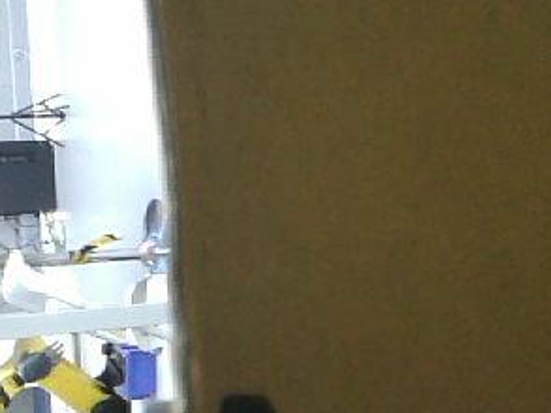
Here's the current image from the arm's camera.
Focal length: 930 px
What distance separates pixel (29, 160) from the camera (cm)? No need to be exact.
~579 centimetres
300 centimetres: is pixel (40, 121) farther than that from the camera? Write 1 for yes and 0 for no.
1
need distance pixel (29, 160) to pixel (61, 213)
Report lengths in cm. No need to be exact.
~39 centimetres
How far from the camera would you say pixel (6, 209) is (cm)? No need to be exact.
~567 centimetres
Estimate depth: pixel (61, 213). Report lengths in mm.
~5786 millimetres
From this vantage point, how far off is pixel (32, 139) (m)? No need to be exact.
~5.93 metres
